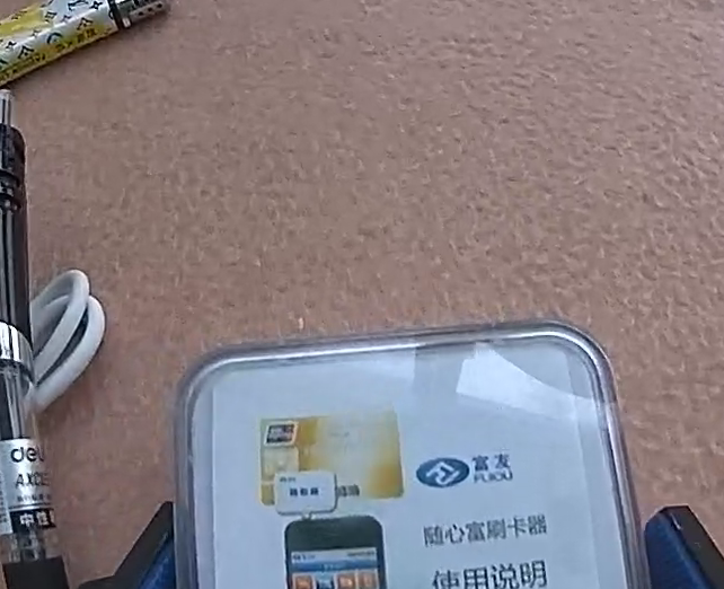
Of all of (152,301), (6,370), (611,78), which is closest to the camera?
(6,370)

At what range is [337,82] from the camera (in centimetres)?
16.5

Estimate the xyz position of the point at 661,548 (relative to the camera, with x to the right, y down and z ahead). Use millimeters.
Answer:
(45, 39, 95)

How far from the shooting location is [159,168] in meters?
0.156

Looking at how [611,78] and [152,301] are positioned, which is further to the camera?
[611,78]

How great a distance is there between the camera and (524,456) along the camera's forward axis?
3.88 inches

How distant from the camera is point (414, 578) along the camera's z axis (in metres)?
0.091

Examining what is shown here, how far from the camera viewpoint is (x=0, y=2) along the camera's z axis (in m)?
0.190

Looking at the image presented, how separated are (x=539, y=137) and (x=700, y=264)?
0.155 feet

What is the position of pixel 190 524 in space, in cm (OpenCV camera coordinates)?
(-2.6, 3.4, 9.8)

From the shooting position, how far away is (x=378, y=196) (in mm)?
150

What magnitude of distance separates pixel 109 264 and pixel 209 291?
0.025 meters

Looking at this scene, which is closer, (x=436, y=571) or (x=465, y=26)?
(x=436, y=571)

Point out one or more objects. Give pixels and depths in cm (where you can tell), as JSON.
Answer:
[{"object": "clear square case", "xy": [421, 552]}, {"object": "black pen", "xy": [9, 337], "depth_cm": 11.9}, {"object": "patterned lighter", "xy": [37, 44], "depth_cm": 16.7}]

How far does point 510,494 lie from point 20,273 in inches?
3.89

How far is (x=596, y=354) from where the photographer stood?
0.350ft

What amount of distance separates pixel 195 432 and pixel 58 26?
128 millimetres

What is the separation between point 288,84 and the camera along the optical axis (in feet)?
0.542
